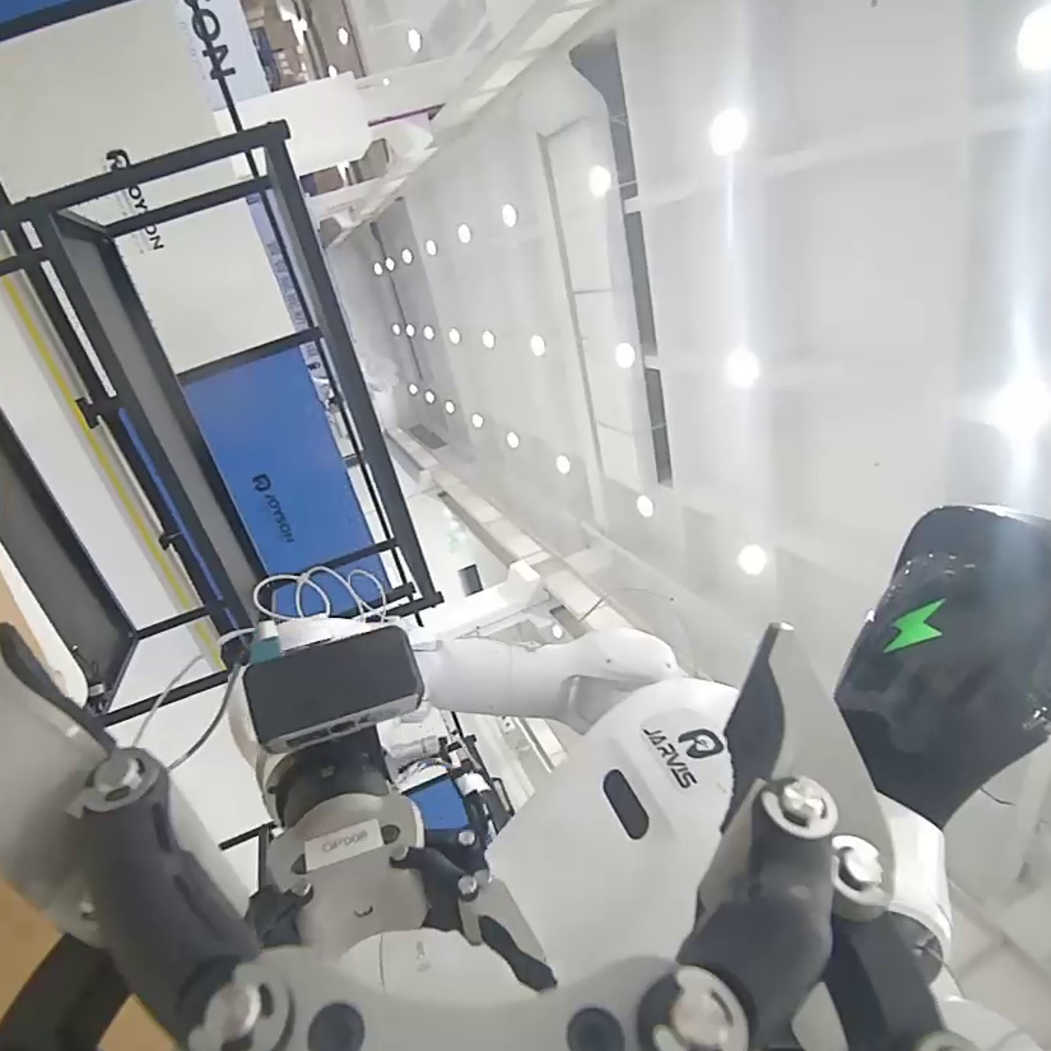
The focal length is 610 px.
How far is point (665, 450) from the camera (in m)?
6.508
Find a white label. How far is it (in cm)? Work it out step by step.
Location: (342, 845)
Edge pixels: (304, 858), (380, 831)
Apparent size = √((380 − 304)² + (858 − 831)²) = 81 px
Physical size ≈ 3.6 cm
Distance = focal length × physical size / apparent size = 610 × 3.6 / 81 = 27.1 cm
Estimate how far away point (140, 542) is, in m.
2.905
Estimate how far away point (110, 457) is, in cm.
282.4
